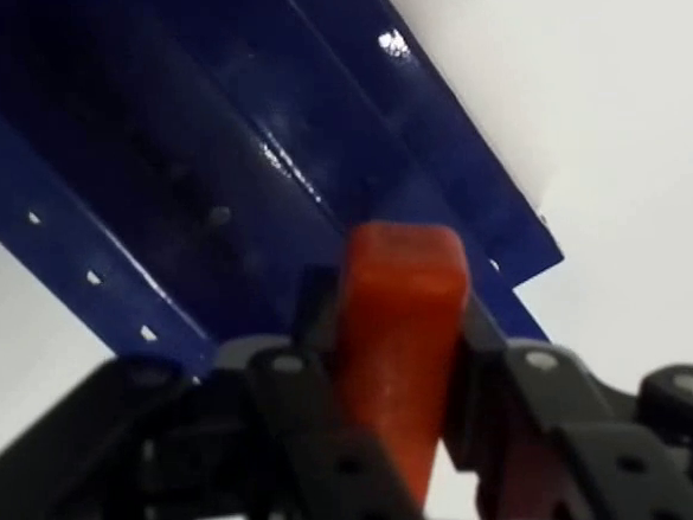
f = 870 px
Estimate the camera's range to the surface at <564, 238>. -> Estimated at 30.5 cm.
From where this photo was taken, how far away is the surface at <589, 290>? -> Somewhere near 31.6 cm.
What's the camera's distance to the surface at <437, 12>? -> Roughly 26.7 cm.
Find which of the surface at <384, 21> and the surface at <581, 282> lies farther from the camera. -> I think the surface at <581, 282>.
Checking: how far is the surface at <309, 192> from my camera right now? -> Approximately 26.6 cm.
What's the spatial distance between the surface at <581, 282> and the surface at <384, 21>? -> Approximately 12.2 cm.
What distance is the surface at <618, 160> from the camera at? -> Estimated at 29.4 cm.
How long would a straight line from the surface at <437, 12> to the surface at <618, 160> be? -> Somewhere around 7.8 cm.
